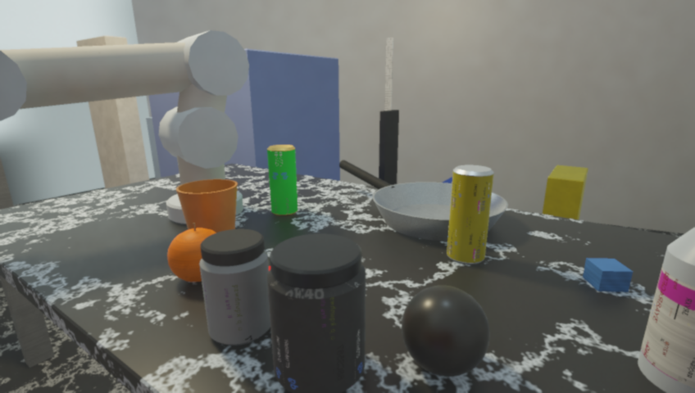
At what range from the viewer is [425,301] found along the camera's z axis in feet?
1.008

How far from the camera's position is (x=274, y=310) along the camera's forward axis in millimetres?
286

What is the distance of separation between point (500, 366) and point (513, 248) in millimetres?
279

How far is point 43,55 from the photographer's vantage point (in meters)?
0.528

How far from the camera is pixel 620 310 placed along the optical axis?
411mm

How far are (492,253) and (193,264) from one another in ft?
1.372

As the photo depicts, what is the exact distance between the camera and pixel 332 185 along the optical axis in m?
0.952

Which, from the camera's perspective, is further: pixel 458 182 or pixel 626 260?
pixel 626 260

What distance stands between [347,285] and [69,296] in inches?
14.97

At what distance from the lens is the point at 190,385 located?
0.311m

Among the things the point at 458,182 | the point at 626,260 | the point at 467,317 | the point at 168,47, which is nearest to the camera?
the point at 467,317

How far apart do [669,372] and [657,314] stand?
45mm

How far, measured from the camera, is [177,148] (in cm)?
64.4

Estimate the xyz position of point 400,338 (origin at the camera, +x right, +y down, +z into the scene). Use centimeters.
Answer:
(5.3, 14.2, 36.7)

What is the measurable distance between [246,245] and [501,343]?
263 millimetres

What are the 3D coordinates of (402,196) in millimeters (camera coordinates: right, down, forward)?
(114, 1, 772)

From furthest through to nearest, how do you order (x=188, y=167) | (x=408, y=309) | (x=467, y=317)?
1. (x=188, y=167)
2. (x=408, y=309)
3. (x=467, y=317)

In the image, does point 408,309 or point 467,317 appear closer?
point 467,317

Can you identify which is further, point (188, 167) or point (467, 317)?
point (188, 167)

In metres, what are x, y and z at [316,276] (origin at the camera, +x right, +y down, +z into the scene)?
(-0.022, 0.057, 0.264)

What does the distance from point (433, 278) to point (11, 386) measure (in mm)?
1763

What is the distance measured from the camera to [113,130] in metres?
2.182

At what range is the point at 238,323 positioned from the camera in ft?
1.136
